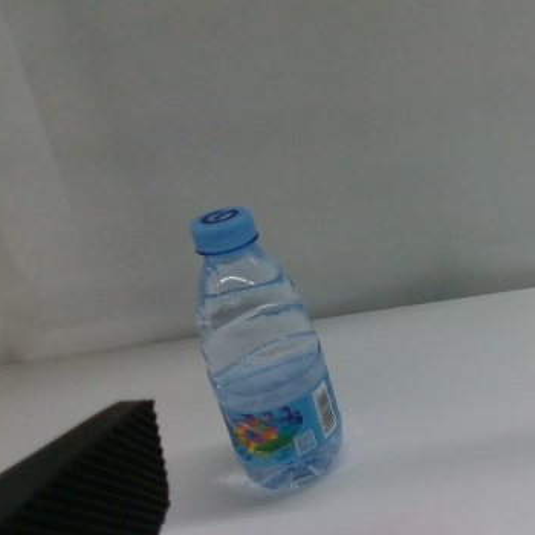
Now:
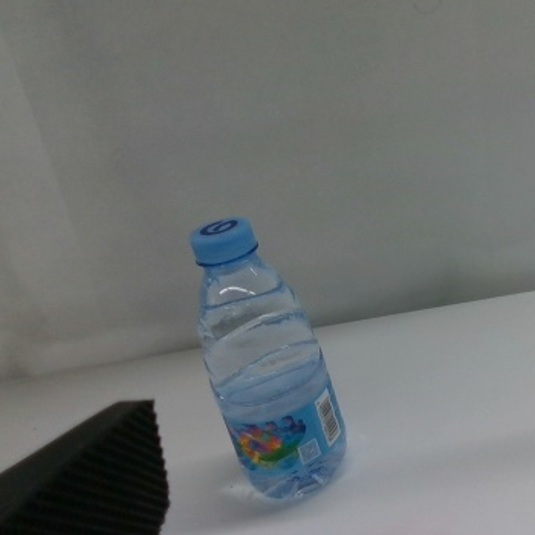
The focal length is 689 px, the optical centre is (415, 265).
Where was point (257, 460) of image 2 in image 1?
[253, 450]
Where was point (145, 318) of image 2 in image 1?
[143, 306]
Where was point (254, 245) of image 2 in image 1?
[254, 235]
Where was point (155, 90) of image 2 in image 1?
[157, 78]
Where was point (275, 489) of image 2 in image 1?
[271, 480]
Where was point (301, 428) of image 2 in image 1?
[298, 419]
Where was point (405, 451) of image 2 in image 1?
[401, 445]
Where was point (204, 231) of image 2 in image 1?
[204, 220]
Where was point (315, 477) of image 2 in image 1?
[311, 469]
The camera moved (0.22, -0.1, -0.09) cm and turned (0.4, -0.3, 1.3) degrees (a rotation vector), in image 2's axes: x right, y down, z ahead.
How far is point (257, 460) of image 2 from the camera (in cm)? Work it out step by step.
Same point in image 1: (253, 450)
Lens distortion: small
Without the rotation = (253, 450) rotated by (-0.4, 0.3, -1.3) degrees = (261, 459)
Shift in x = 261 - 257 = 4 px, too small to triangulate
Estimated depth ~ 39.0 cm
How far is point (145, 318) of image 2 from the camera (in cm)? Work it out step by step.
Same point in image 1: (143, 306)
Lens distortion: small
Without the rotation = (143, 306) rotated by (-0.4, 0.3, -1.3) degrees = (148, 317)
Shift in x = 148 - 145 = 3 px, too small to triangulate
Estimated depth ~ 60.0 cm
